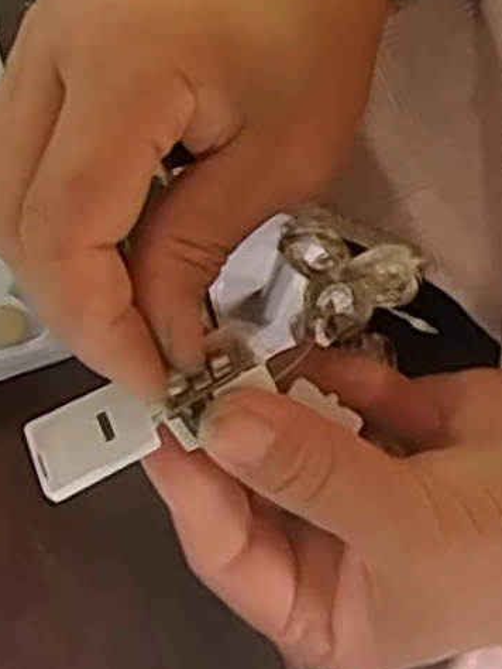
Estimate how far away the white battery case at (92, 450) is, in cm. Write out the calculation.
Opposite edges: (36, 475), (155, 415)
Physical span ≈ 3.0 cm
Span in pixels = √((155 - 36)² + (475 - 415)²) = 133 px
Focal length ≈ 1010 px
Depth = focal length · physical span / span in pixels = 1010 · 3.0 / 133 = 22.8 cm
